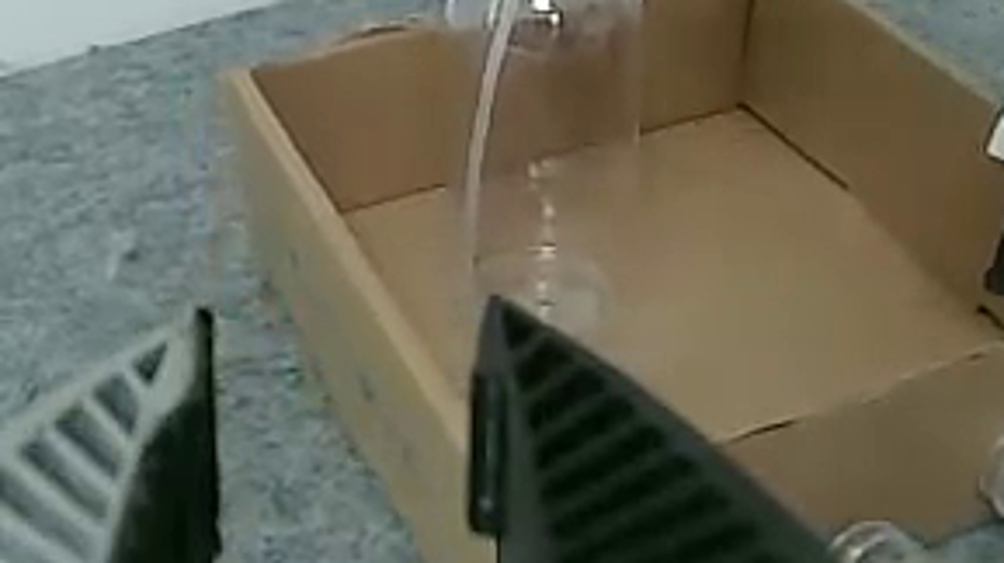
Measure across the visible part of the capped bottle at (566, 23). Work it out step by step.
True span: about 4.1 cm
Edges: (446, 21), (640, 25)
Span in pixels = sqrt((640 - 446)^2 + (25 - 21)^2) = 194 px
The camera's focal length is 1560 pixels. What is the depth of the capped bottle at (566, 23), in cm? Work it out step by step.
Distance = focal length * true span / span in pixels = 1560 * 4.1 / 194 = 33.0 cm
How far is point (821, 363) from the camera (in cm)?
35.8
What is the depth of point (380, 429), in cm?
31.5
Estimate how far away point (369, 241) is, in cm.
40.4
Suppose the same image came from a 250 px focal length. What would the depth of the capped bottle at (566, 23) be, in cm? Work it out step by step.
Distance = focal length * true span / span in pixels = 250 * 4.1 / 194 = 5.3 cm
